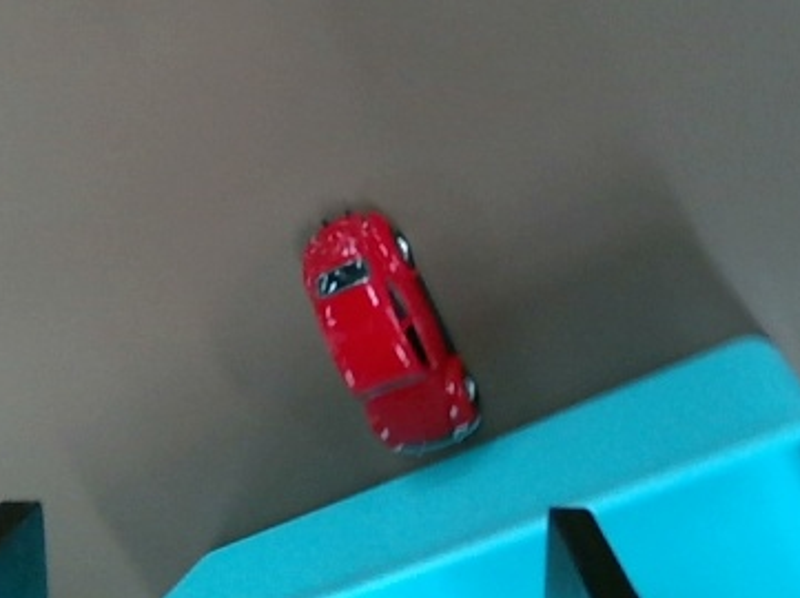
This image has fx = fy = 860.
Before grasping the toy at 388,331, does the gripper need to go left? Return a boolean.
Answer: False
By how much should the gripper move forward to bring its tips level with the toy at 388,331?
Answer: 15.8cm or so.
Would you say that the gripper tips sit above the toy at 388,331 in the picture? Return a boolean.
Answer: False.
